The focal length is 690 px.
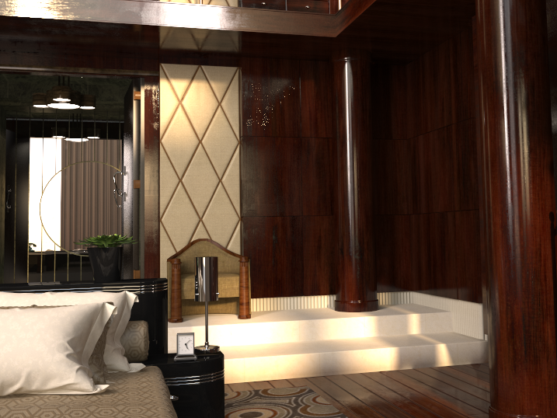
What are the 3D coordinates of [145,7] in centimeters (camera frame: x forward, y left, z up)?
(444, 85, 130)

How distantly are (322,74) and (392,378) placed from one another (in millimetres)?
2471

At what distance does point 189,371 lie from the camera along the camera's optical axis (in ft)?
8.86

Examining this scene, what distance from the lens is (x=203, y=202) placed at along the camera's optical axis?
17.1ft

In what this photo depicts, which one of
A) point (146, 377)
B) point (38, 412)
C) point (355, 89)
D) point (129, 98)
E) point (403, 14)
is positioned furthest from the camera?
point (129, 98)

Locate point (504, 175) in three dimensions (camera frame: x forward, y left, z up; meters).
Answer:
(2.90, -0.97, 0.14)

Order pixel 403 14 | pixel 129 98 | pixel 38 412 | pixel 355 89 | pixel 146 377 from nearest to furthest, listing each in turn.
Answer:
pixel 38 412 < pixel 146 377 < pixel 403 14 < pixel 355 89 < pixel 129 98

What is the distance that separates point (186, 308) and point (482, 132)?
277 cm

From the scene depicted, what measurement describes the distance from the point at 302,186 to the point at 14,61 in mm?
2295

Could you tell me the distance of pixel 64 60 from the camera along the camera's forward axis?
5160mm

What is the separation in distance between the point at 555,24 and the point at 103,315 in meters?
2.34

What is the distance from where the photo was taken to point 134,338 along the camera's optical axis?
2698 millimetres

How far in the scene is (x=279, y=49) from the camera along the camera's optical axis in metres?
5.03

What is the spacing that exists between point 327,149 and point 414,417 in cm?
262

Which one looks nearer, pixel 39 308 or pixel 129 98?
pixel 39 308

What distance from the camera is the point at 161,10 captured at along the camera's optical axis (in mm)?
4461

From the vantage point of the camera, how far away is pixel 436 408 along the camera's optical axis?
331cm

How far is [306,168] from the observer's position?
5.31 m

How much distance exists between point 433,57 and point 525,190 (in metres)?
2.40

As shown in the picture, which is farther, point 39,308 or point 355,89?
point 355,89

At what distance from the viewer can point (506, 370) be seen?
2.88 m

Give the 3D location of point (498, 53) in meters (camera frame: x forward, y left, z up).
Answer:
(2.92, -0.95, 0.67)
